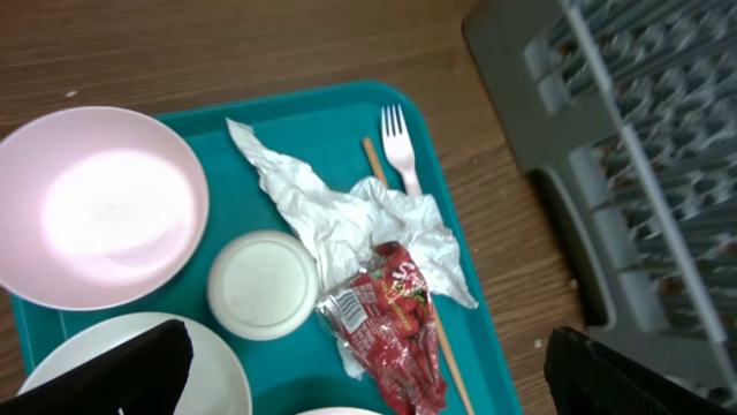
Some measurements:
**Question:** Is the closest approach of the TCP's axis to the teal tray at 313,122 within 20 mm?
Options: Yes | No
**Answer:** No

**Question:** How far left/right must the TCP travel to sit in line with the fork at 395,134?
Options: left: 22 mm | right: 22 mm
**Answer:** right: 22 mm

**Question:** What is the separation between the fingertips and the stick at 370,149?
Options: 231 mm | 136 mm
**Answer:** 231 mm

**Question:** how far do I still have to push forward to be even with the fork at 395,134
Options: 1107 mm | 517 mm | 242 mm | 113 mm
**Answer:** 242 mm

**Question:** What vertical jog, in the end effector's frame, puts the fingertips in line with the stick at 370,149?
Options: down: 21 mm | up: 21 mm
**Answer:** down: 21 mm

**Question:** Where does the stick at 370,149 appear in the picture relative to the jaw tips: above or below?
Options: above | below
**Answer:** above

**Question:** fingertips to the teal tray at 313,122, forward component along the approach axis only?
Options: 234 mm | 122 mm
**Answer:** 234 mm

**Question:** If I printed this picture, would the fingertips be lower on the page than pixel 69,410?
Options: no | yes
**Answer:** no

